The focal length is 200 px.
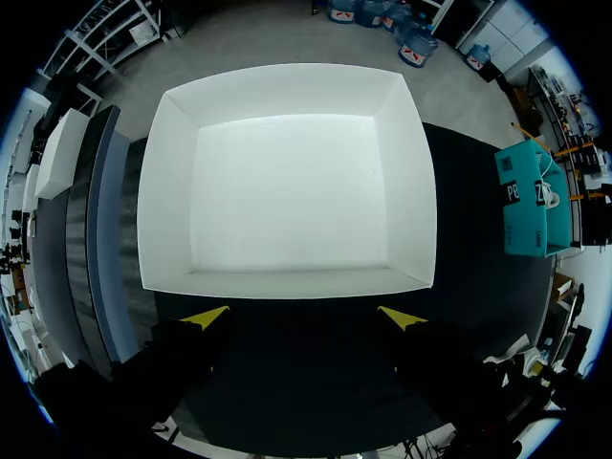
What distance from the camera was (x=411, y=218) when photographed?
261 millimetres

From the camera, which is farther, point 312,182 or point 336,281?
point 312,182

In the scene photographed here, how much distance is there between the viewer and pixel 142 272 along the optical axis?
7.95 inches

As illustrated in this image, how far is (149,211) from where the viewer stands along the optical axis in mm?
223

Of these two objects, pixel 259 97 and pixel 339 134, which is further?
pixel 339 134

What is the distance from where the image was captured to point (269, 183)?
1.130 ft

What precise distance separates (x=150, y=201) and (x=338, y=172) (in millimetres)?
311

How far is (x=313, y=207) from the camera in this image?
34.5cm

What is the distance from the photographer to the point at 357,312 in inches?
13.68

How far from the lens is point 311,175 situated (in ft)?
1.13

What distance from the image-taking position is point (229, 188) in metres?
0.34

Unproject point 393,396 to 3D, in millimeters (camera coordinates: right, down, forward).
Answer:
(223, 405, 347)

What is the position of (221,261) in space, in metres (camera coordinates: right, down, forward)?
(-0.151, 0.049, 0.344)

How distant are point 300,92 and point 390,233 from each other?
29.0 cm

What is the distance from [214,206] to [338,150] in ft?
0.81

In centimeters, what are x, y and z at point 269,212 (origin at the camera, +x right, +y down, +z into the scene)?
(-6.1, -3.8, 34.5)

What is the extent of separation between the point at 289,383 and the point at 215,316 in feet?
1.25

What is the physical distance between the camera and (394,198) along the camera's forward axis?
31.3 centimetres

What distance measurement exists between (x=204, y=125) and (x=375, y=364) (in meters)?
0.62

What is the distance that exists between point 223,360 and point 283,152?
442mm
